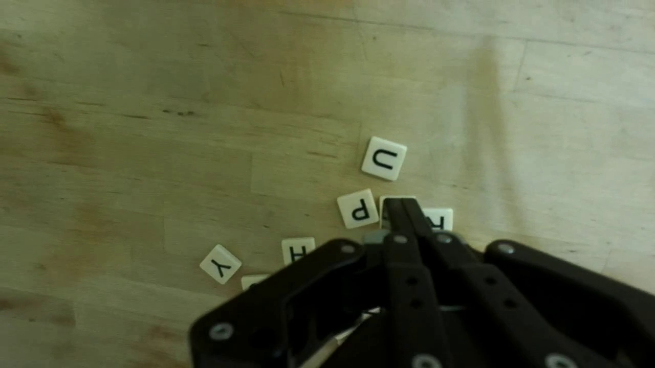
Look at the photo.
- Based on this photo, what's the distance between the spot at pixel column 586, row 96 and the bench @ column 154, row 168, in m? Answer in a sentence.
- The distance from the spot at pixel column 586, row 96 to the bench @ column 154, row 168 is 0.223 metres.
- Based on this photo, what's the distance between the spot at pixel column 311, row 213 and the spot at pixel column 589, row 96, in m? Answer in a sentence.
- The distance from the spot at pixel column 311, row 213 to the spot at pixel column 589, row 96 is 0.145 metres.
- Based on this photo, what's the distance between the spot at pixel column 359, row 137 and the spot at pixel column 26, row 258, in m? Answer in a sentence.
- The distance from the spot at pixel column 359, row 137 to the spot at pixel column 26, row 258 is 0.228 metres.
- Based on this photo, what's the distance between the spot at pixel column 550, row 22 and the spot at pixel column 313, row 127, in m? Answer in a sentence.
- The distance from the spot at pixel column 550, row 22 to the spot at pixel column 313, row 127 is 0.118 metres.
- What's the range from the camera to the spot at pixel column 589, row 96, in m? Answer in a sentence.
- The spot at pixel column 589, row 96 has a depth from the camera of 0.173 metres.
